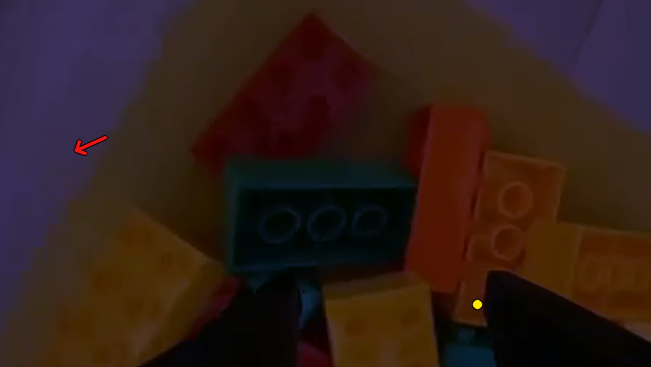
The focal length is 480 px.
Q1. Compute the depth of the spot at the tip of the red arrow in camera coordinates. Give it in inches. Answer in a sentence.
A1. The distance from the camera to the spot at the tip of the red arrow is 7.3 inches.

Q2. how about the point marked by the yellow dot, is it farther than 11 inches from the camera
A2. nope

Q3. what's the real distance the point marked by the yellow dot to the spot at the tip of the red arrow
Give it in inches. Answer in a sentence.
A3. The distance separating the point marked by the yellow dot and the spot at the tip of the red arrow is roughly 6.3 inches.

